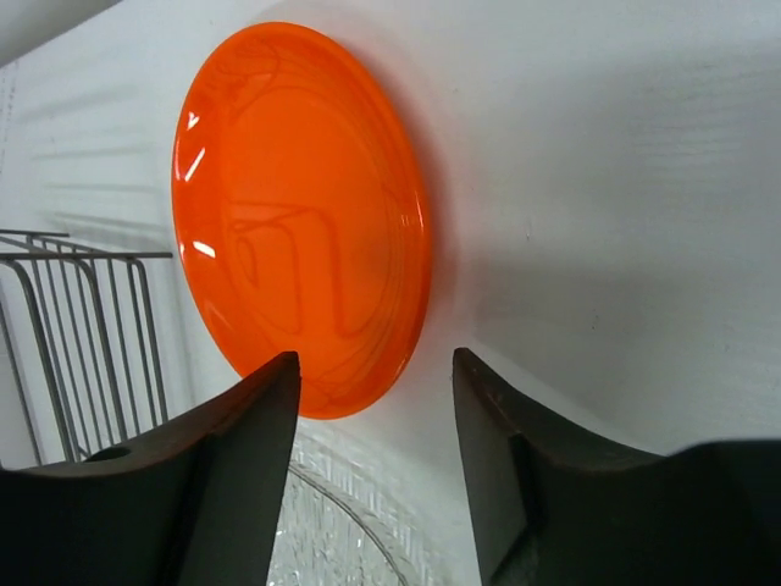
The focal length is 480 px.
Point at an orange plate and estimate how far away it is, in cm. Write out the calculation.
Pixel: (302, 208)
Opposite edges: (263, 25), (341, 415)
Size in the image = sqrt((341 - 263)^2 + (415 - 25)^2) = 398 px
Actual size: about 14.5 cm
Depth = focal length * actual size / size in the image = 480 * 14.5 / 398 = 17.5 cm
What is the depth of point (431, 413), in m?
0.179
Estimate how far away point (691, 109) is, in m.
0.109
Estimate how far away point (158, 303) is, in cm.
30.8
